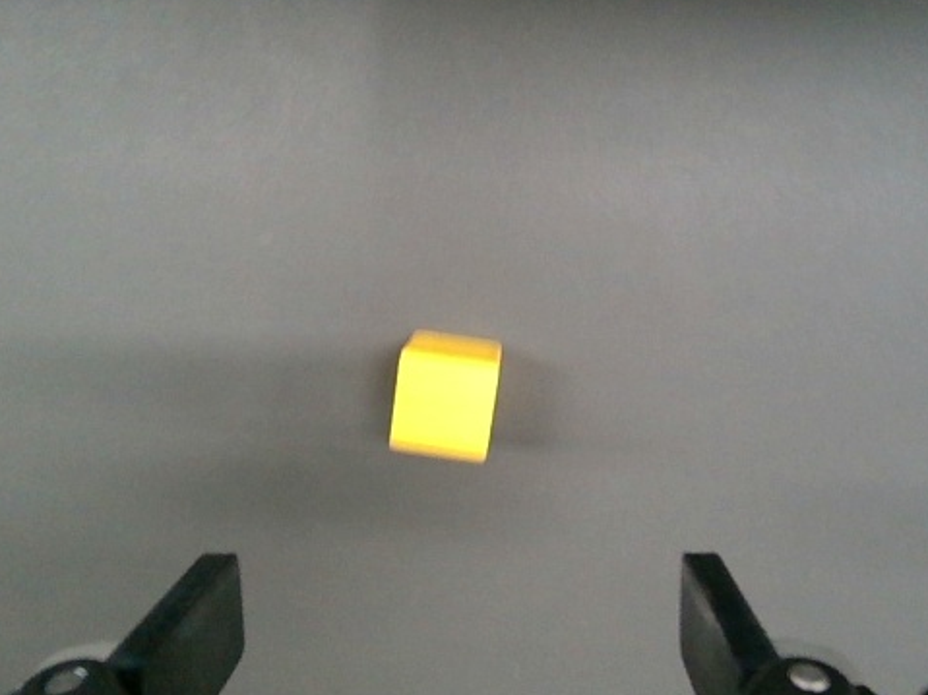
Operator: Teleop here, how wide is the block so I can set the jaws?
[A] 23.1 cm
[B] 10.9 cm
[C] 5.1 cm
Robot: [C] 5.1 cm
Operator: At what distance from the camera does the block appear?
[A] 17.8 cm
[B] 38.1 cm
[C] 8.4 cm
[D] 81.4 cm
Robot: [B] 38.1 cm
